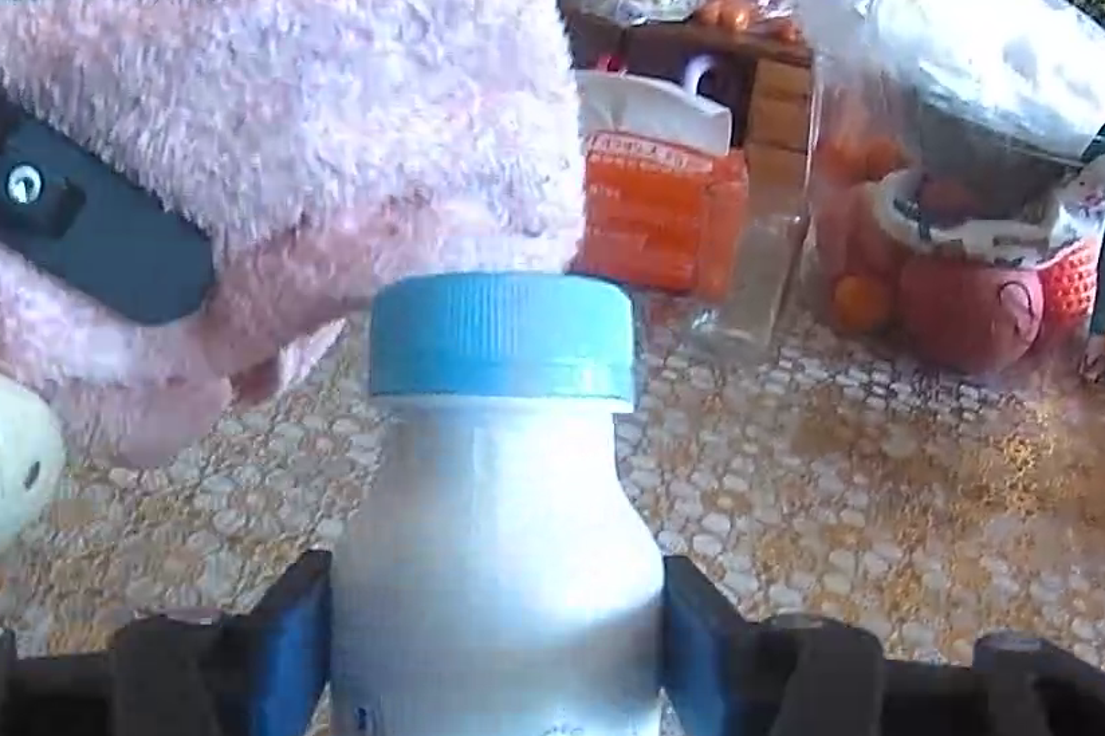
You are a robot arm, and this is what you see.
Please state how far the pink towel seen at x=302, y=10 has to travel left/right, up/down and forward/back, in directions relative to the camera, to get to the blue cap seen at x=533, y=337. Give it in cm. Round it.

right: 3, then down: 4, then back: 1

Taking the pink towel seen at x=302, y=10 as the fixed target, in which direction, right or left, must the bottle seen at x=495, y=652 travel within the frame?

left

For reaching the pink towel seen at x=302, y=10, does the bottle go up or down in the picture?

up

Is the blue cap seen at x=533, y=337 narrow enough for fingers limited to a 3cm opening? Reply YES or NO.

YES

